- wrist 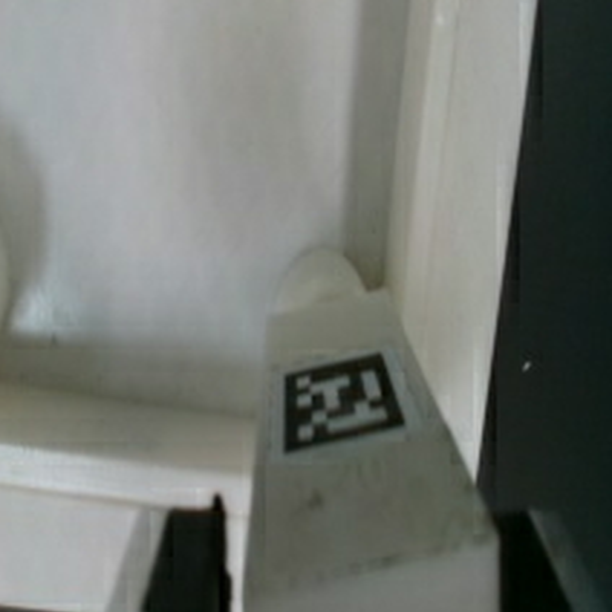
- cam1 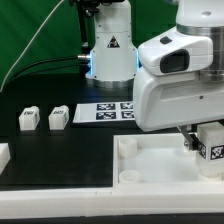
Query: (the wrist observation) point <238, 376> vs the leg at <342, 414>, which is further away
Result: point <238, 376>
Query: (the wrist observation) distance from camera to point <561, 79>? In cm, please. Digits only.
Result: 14.6
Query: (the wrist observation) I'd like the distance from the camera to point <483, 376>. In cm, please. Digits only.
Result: 12.9
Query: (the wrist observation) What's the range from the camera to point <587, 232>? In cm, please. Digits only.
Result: 15.4
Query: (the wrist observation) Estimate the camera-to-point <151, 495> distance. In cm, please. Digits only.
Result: 13.2
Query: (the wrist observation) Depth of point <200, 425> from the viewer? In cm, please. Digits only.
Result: 14.8
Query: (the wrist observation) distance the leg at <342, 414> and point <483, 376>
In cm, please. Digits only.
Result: 6.6
